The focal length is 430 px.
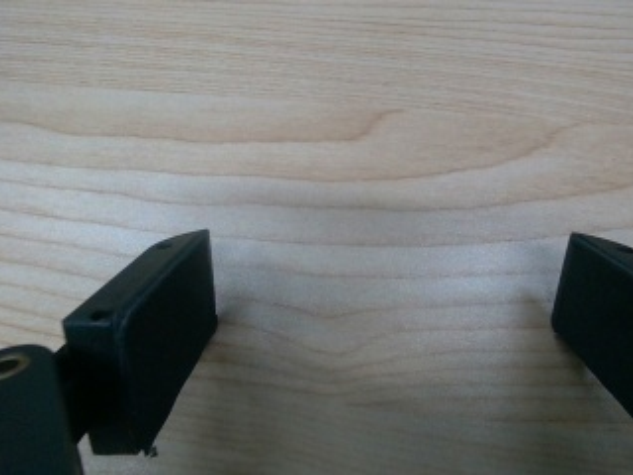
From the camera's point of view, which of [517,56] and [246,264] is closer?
[246,264]

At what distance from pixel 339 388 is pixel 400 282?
3.1 cm

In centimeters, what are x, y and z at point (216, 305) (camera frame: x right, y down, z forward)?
(-2.6, 1.8, 11.3)

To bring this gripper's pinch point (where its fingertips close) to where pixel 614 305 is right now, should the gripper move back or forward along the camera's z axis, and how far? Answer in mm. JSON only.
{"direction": "back", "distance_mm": 39}

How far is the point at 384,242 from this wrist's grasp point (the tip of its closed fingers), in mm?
7

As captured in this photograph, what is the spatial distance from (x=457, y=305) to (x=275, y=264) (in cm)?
4.8

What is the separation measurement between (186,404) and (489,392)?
0.071m

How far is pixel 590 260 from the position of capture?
78 mm

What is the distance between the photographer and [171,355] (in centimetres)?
7.4

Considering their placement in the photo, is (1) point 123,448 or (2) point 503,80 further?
(2) point 503,80

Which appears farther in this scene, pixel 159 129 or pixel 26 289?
pixel 159 129

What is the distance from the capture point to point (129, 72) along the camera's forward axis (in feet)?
0.488

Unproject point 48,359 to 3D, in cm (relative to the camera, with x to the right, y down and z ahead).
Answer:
(-3.6, 1.6, 5.9)

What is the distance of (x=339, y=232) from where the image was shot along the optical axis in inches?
4.64

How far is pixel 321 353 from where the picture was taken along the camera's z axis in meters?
0.105

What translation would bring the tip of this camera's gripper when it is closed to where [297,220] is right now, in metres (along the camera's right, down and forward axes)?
(-0.021, -0.011, 0.008)

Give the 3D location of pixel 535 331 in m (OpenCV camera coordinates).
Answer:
(0.054, 0.023, 0.103)

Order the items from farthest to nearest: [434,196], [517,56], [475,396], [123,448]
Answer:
[517,56] > [434,196] > [475,396] > [123,448]

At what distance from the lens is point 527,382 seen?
9.8 centimetres

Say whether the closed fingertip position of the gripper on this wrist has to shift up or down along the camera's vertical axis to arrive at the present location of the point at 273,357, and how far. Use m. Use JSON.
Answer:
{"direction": "down", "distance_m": 0.023}

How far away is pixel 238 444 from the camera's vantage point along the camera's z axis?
9.8 cm

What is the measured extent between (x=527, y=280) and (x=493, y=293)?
1.0 cm

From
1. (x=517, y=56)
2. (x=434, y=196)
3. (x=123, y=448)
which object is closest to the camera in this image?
(x=123, y=448)

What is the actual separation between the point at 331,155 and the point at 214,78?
5.0 centimetres

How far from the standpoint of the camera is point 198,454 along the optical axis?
97 mm

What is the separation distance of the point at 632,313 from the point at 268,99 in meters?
0.114

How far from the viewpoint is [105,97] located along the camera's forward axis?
0.144 meters
